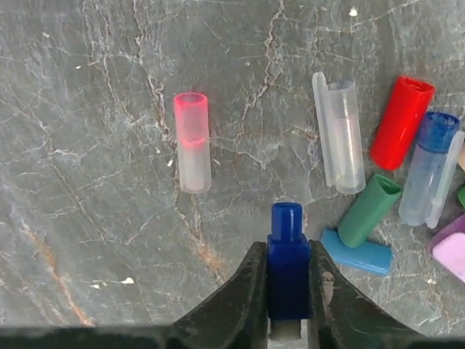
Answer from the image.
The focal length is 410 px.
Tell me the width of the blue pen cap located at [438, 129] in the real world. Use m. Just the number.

0.010

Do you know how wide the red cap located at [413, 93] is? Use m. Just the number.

0.012

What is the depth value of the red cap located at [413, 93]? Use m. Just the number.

0.130

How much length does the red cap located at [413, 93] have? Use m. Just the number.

0.031

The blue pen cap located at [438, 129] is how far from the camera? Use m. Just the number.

0.134

